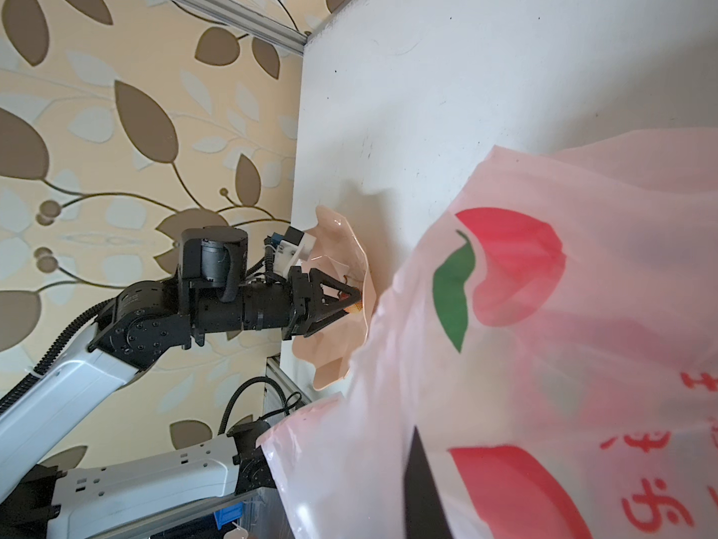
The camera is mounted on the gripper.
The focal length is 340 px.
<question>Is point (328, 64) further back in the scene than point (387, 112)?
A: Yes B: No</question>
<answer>A</answer>
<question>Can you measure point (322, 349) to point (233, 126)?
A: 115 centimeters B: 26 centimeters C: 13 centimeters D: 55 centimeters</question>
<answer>D</answer>
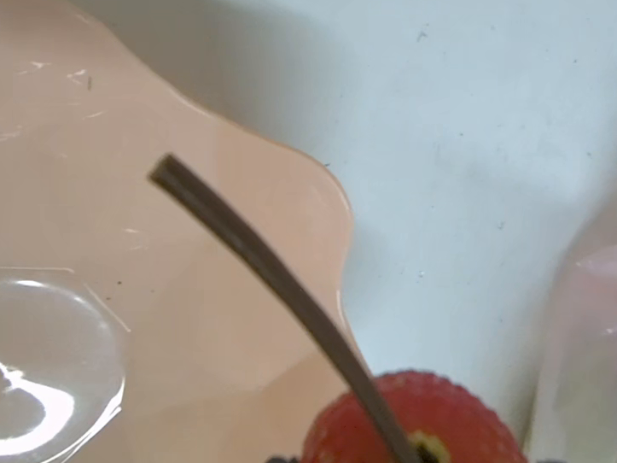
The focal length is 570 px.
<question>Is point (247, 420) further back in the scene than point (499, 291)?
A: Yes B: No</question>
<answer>B</answer>
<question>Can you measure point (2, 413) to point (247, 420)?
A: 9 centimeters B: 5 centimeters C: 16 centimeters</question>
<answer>A</answer>
